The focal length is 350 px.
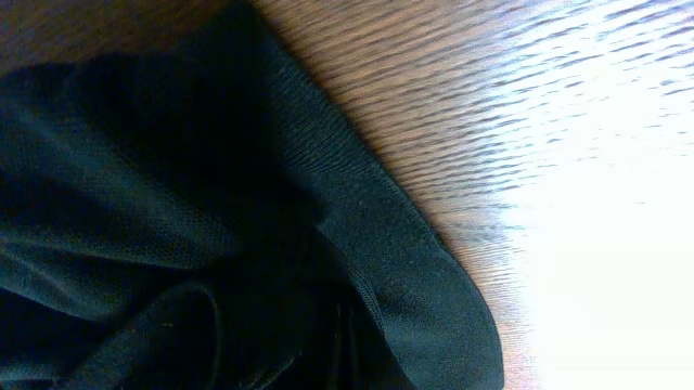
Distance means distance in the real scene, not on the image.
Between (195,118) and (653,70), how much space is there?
0.371 ft

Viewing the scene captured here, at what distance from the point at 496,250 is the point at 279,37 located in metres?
0.101

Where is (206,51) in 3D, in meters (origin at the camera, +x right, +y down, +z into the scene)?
(-0.034, -0.035, 0.087)

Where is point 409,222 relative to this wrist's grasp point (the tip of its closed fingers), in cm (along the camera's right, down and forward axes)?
(2.2, -2.5, 2.4)

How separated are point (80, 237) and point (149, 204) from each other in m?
0.029

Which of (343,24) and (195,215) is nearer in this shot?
(343,24)

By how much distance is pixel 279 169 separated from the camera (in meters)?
0.108

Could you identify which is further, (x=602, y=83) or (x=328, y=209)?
(x=328, y=209)

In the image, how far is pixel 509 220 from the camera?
116 millimetres

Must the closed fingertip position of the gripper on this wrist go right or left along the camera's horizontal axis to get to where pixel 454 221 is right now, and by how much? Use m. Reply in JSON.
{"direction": "right", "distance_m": 0.038}

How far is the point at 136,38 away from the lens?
90 mm

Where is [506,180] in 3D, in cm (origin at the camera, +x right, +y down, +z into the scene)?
(4.8, -0.4, 10.4)

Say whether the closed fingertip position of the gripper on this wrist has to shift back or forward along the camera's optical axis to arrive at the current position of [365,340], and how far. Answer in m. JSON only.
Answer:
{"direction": "back", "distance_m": 0.025}

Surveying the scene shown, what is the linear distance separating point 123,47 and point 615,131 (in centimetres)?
13.1

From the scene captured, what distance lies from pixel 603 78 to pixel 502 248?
0.211 feet

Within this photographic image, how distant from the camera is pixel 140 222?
11.6cm

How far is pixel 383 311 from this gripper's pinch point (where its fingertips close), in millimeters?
57

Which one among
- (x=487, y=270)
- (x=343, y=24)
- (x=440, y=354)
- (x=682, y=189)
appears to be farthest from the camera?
(x=440, y=354)

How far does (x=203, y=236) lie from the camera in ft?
0.379

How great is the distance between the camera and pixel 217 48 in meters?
0.086

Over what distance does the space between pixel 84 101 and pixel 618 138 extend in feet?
0.462

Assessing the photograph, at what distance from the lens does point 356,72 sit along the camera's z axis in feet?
0.284

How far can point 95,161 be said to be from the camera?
10.2cm

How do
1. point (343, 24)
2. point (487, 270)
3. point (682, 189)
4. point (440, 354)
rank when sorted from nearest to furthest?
1. point (343, 24)
2. point (682, 189)
3. point (487, 270)
4. point (440, 354)

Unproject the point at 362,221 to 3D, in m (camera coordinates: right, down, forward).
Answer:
(0.006, 0.009, 0.121)

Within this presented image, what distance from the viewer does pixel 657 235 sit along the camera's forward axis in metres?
0.113

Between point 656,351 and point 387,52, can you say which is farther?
point 656,351
